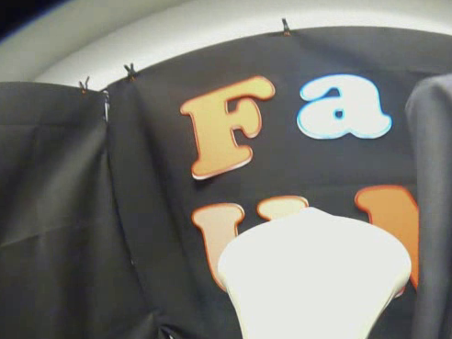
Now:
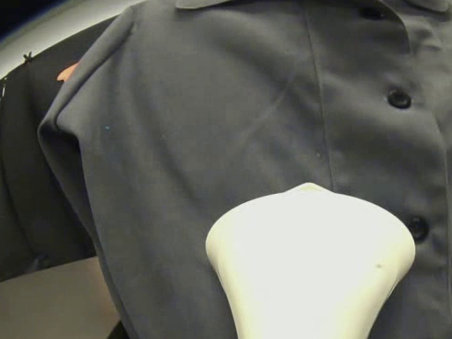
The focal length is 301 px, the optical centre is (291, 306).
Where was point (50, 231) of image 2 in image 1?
[174, 285]
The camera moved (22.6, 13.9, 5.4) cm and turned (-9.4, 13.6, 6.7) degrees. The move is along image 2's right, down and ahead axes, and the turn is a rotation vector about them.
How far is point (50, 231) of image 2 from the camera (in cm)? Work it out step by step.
In image 1: (174, 285)
Lens distortion: too large to triangulate
Depth ≈ 80.6 cm
